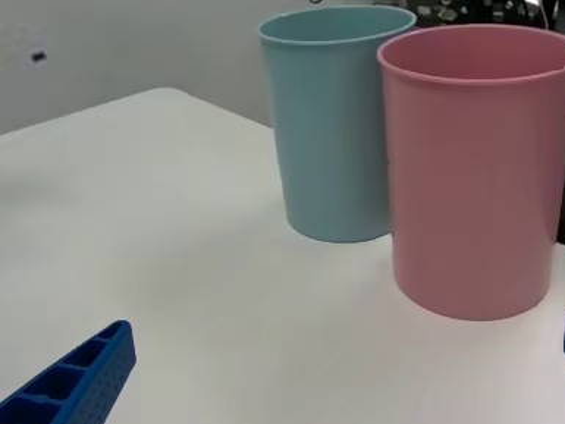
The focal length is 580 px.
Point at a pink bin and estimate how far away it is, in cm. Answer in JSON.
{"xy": [477, 143], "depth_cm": 41.9}
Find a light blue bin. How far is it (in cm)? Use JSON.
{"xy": [323, 81], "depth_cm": 53.7}
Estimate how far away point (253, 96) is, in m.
1.99
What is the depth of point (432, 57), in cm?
54.3
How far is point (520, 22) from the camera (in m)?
1.05
